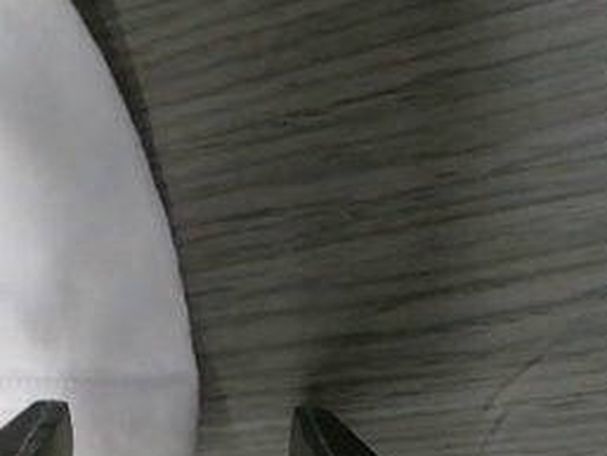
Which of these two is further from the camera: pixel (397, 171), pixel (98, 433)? From the camera's viewpoint, the farther of pixel (397, 171) and pixel (98, 433) is pixel (98, 433).
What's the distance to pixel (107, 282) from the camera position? Along the camera's viewing axis, pixel (107, 282) is 14.5 centimetres out.
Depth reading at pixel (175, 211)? Relative to the camera, pixel (175, 211) sits at a depth of 14.0 centimetres.
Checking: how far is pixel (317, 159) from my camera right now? The depth of pixel (317, 159) is 13.2 centimetres.
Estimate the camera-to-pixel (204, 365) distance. The depth of pixel (204, 365) is 15.0 centimetres.
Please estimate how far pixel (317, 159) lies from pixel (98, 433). Pixel (317, 159) and pixel (98, 433) are 6.1 centimetres apart.
